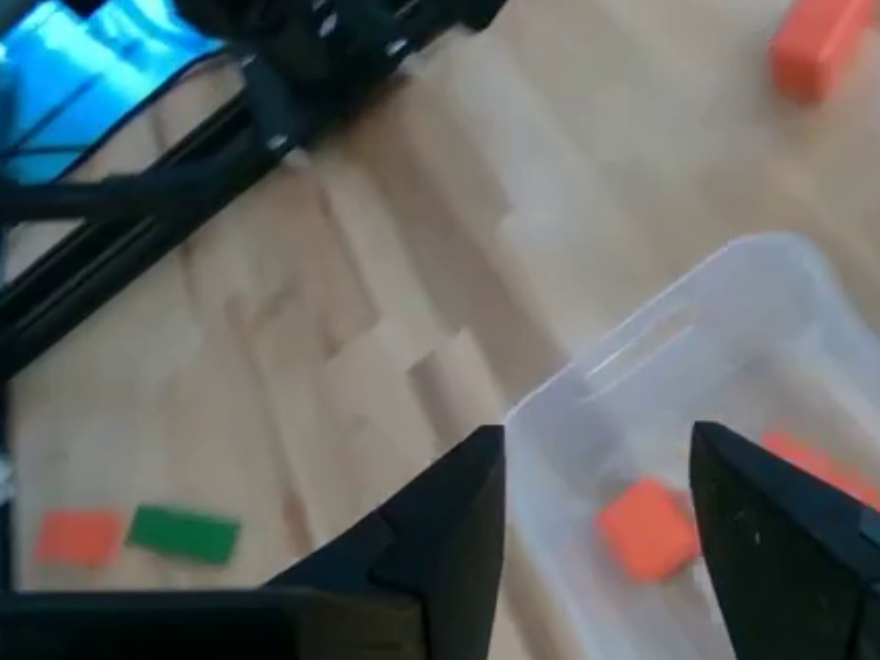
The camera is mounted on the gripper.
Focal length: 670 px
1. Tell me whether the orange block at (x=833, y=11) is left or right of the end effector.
That's right.
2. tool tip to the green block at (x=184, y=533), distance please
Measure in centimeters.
About 37.3 cm from the green block at (x=184, y=533).
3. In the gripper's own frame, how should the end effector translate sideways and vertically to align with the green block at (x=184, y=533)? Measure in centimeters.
To center the green block at (x=184, y=533) on the tool axis, the gripper moves 22.2 cm left and 19.1 cm down.
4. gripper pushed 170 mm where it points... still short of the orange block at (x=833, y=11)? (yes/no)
yes
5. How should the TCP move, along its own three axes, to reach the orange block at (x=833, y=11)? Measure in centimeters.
The gripper should go 13.3 cm right, 9.1 cm up and 26.8 cm forward.
